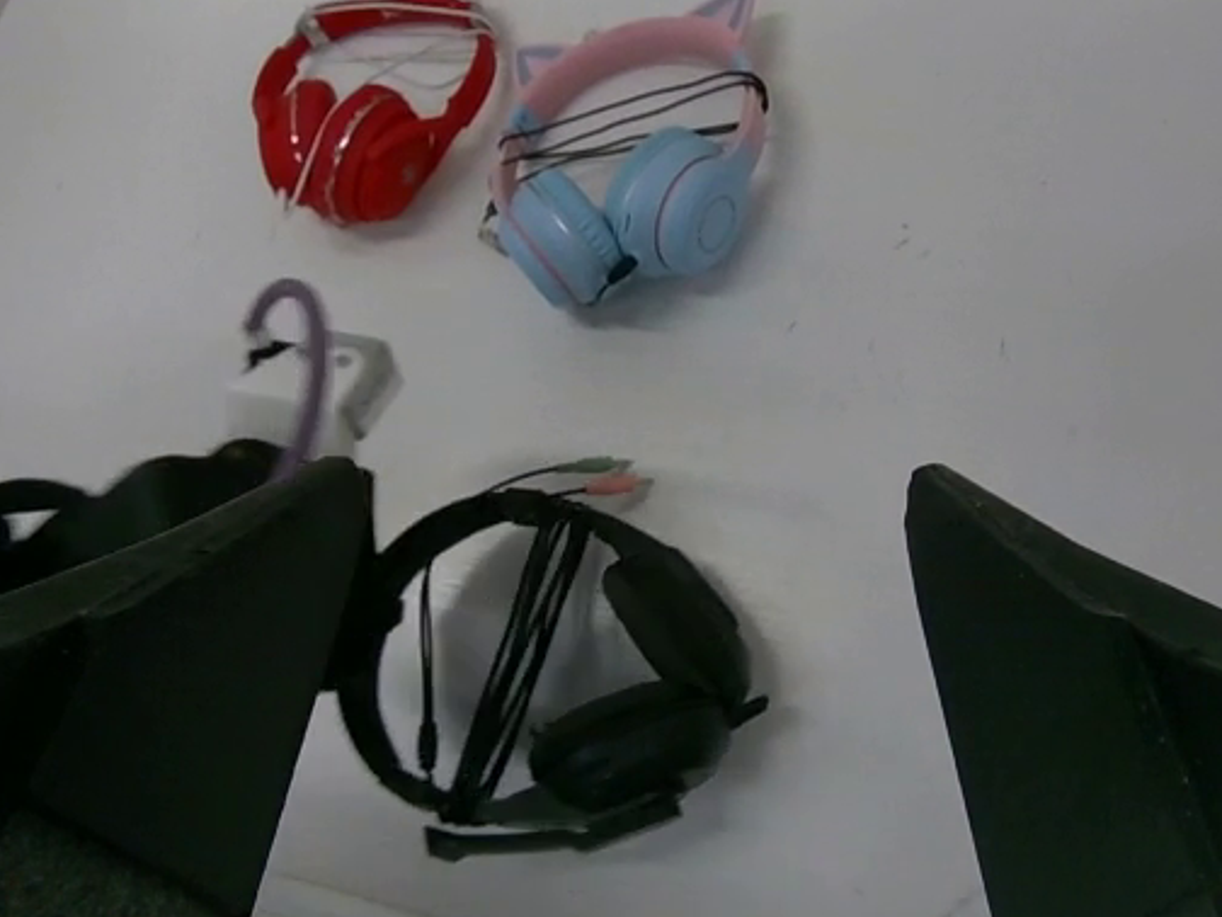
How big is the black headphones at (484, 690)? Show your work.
Actual span: about 18.8 cm
Opposite edges: (353, 741), (723, 600)
Apparent span = sqrt((723 - 353)^2 + (741 - 600)^2) = 396 px
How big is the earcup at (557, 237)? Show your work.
Actual span: about 7.7 cm
Opposite edges: (516, 191), (605, 291)
Apparent span = sqrt((605 - 516)^2 + (291 - 191)^2) = 134 px
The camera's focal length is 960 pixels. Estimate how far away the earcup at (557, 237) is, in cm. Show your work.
Depth = focal length * actual span / apparent span = 960 * 7.7 / 134 = 55.2 cm
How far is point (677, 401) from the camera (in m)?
0.55
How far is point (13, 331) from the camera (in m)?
0.70
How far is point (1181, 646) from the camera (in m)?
0.08
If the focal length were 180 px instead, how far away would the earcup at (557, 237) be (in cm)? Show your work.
Depth = focal length * actual span / apparent span = 180 * 7.7 / 134 = 10.3 cm
